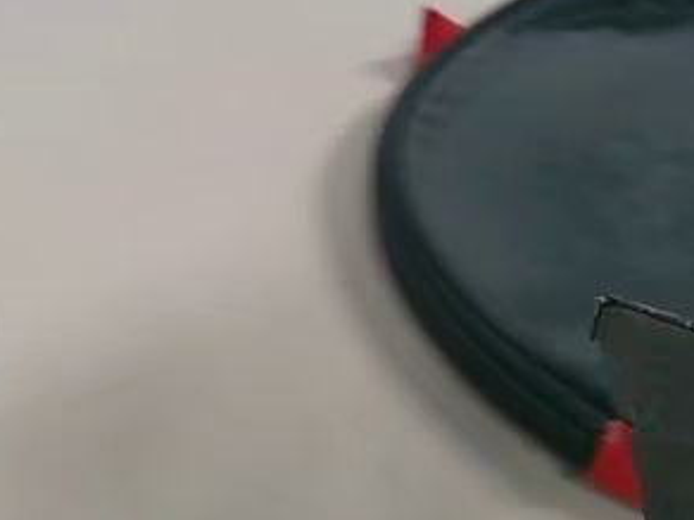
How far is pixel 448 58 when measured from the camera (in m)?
0.266

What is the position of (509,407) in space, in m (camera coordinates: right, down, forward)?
(0.032, 0.030, 0.196)

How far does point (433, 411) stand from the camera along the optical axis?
19.9 centimetres

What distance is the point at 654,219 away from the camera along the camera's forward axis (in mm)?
225

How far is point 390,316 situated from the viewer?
21.7 cm

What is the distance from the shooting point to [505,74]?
26.1 cm

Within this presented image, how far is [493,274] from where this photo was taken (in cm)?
20.7

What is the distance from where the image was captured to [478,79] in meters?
0.260

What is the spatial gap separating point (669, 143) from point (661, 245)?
1.48 inches

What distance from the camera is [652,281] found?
0.678 feet

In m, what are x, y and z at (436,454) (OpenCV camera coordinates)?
(0.017, 0.039, 0.191)

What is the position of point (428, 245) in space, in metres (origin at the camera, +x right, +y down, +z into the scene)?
(0.017, -0.003, 0.213)

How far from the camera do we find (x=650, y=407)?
0.322 ft

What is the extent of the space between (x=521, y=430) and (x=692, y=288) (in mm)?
47
